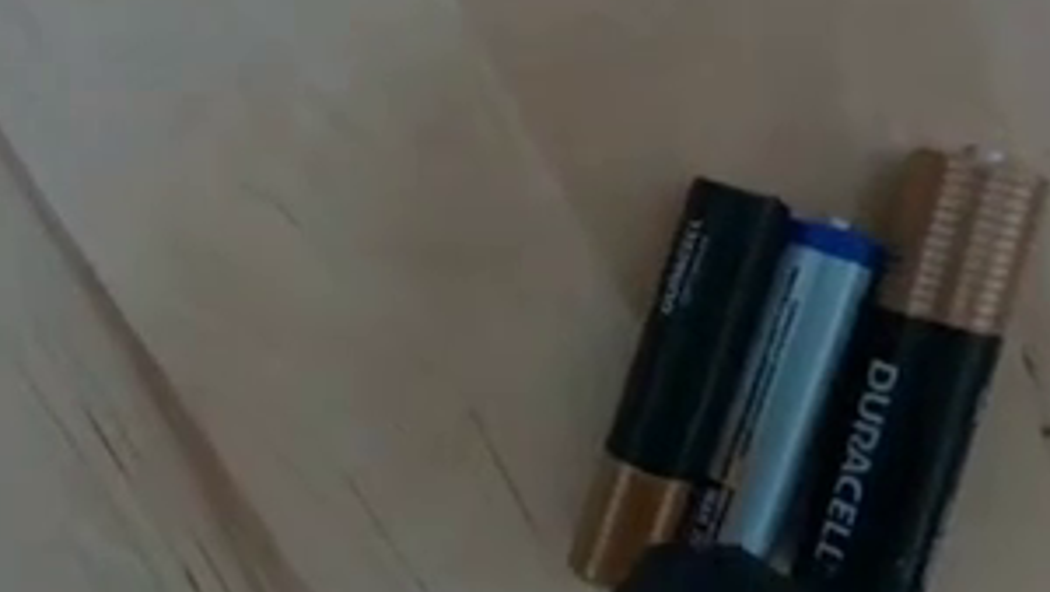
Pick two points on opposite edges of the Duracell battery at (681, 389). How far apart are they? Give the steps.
Physical size ≈ 1.1 cm
Edge pixels: (628, 372), (731, 405)
Size in pixels = sqrt((731 - 628)^2 + (405 - 372)^2) = 108 px
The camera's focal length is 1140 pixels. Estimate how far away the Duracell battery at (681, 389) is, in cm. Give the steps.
Distance from the camera = focal length * physical size / size in pixels = 1140 * 1.1 / 108 = 11.6 cm
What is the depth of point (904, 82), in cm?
11.8
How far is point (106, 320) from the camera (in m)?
0.120
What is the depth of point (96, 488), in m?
0.123
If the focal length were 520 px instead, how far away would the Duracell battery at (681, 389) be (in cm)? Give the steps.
Distance from the camera = focal length * physical size / size in pixels = 520 * 1.1 / 108 = 5.3 cm
